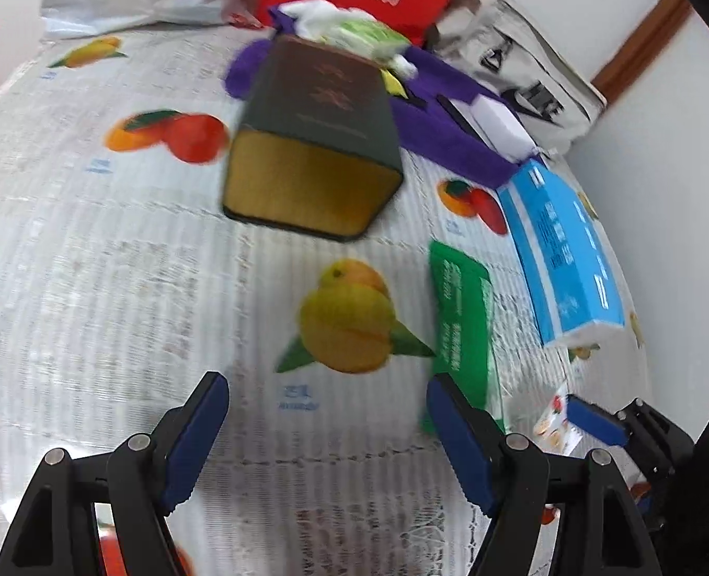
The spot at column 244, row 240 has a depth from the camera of 6 inches.
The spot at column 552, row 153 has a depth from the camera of 18 inches.
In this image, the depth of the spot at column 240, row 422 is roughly 5 inches.
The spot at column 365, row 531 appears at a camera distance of 5 inches.
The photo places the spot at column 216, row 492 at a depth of 4 inches.
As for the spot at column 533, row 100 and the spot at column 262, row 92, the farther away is the spot at column 533, row 100.
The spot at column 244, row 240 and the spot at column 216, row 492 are 5 inches apart.
